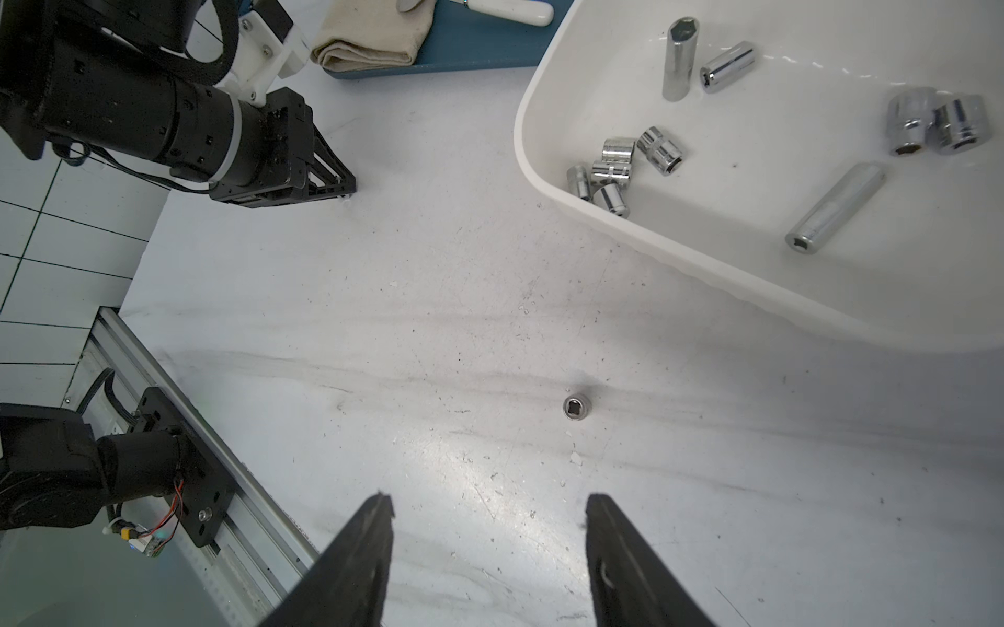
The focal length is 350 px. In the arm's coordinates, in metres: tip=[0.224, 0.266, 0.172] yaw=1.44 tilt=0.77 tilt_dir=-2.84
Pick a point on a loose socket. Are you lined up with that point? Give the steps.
Loose socket: pixel (578, 408)
Where the gripper would land, going straight down: (579, 446)
Offset right in the picture ≈ 0.003 m
Offset up in the picture ≈ 0.024 m
Picture right, in the arm's axes = (cos(yaw), sin(yaw)) = (cos(1.44), sin(1.44)) = (0.130, 0.991)
Picture up, in the arm's axes = (-sin(yaw), cos(yaw)) = (-0.991, 0.130)
Move = offset right × picture right + offset up × picture up = 0.003 × (0.130, 0.991) + 0.024 × (-0.991, 0.130) = (-0.023, 0.006) m
Goal = tip + move = (0.224, 0.266) + (-0.023, 0.006) = (0.201, 0.272) m
Length of the move = √((-0.023)² + 0.006²) = 0.024 m
Lined up (within 0.02 m)? 0.024 ≥ 0.02, so no
